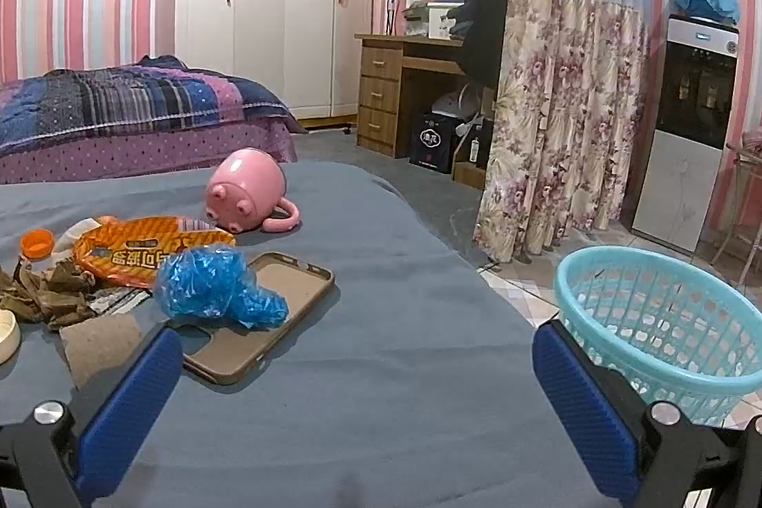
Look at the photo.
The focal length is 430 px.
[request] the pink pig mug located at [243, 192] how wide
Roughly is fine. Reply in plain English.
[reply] The span of the pink pig mug located at [243, 192] from edge to edge is 89 millimeters.
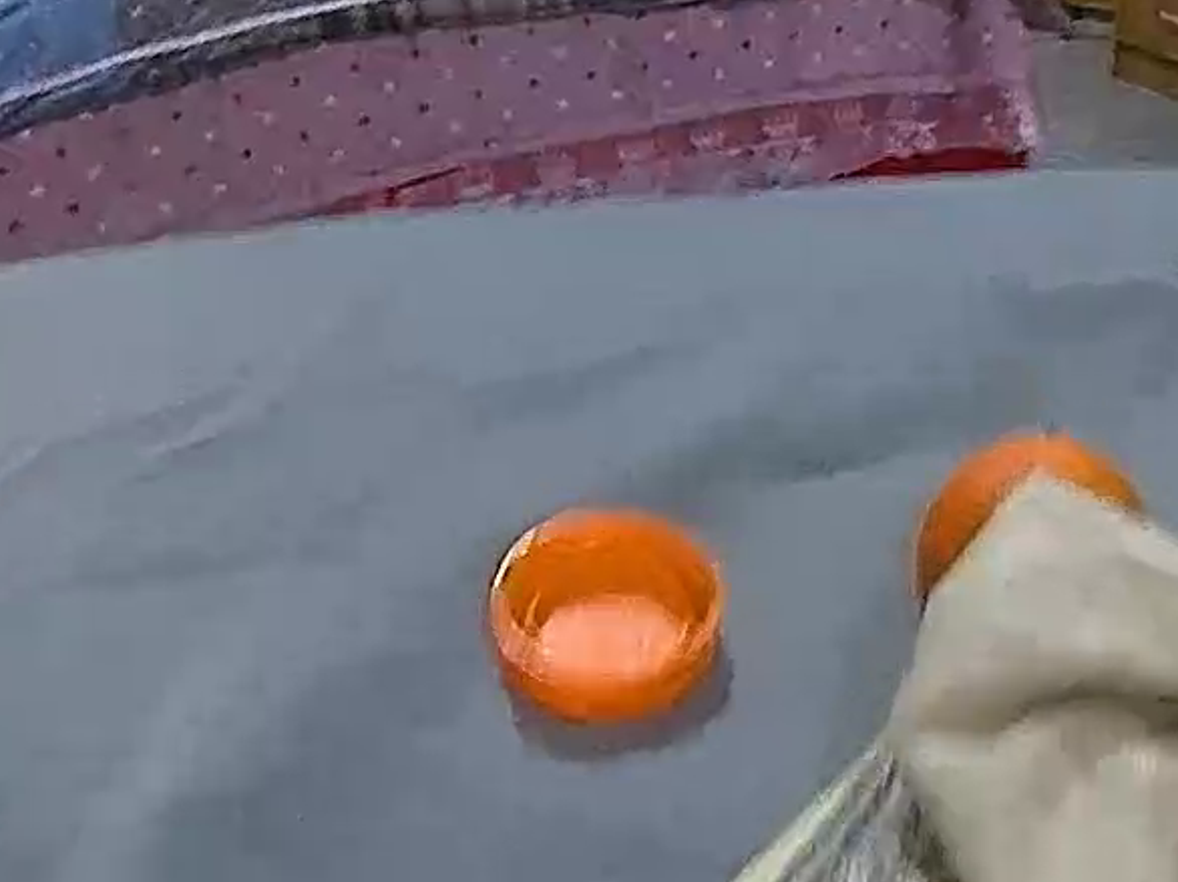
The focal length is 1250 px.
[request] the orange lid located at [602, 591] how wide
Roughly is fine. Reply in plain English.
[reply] The span of the orange lid located at [602, 591] from edge to edge is 41 millimeters.
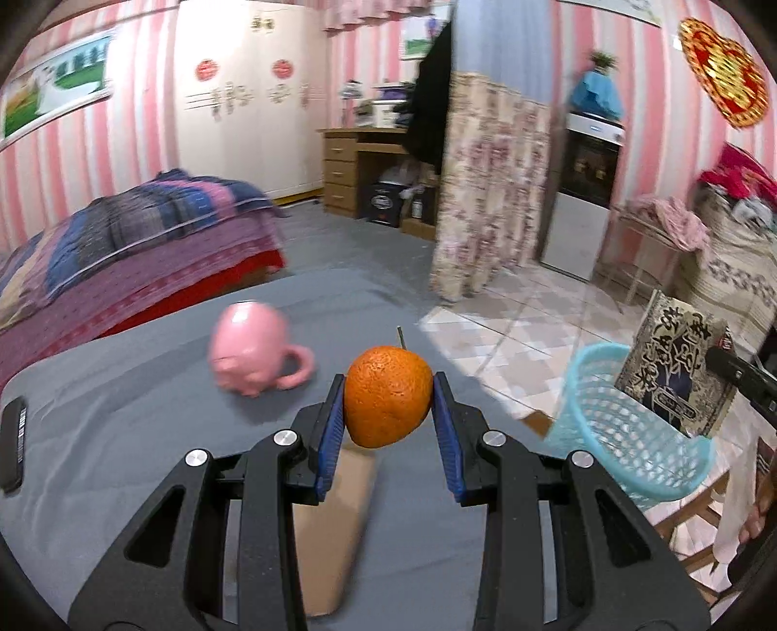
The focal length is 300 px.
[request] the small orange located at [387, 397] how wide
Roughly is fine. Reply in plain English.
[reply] The span of the small orange located at [387, 397] from edge to edge is 32 millimeters.
